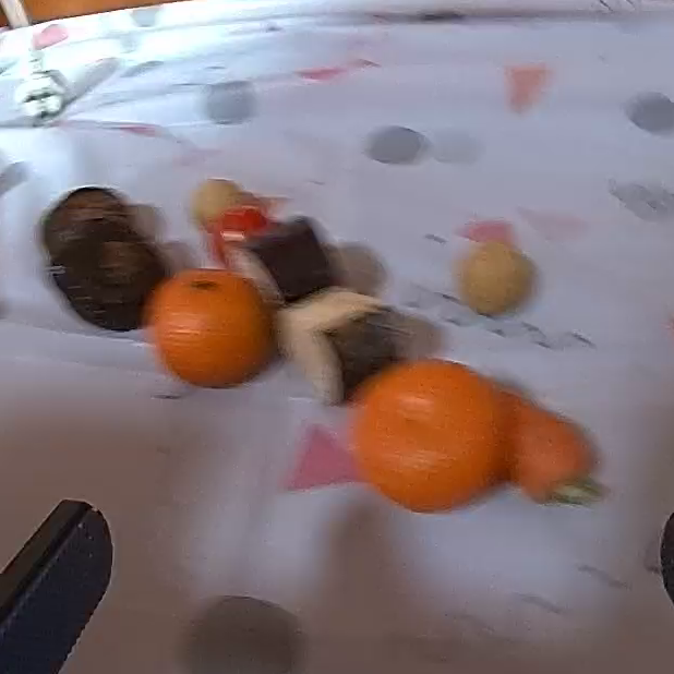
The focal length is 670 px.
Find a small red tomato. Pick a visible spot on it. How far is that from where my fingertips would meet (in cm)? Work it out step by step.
Where the fingertips would meet: at (388, 491), depth ≈ 12.9 cm
Small red tomato: at (238, 216), depth ≈ 26.0 cm
Ahead = object depth − fingertip depth = 26.0 − 12.9 = 13.1 cm
Right of the fingertips ≈ -5.8 cm
Down from the fingertips ≈ -7.2 cm
Total distance = √(ahead² + right² + down²) = √(13.1² + (-5.8)² + (-7.2)²) = 16.0 cm
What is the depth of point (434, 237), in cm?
27.9
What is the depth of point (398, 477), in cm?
17.2
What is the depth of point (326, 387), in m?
0.21
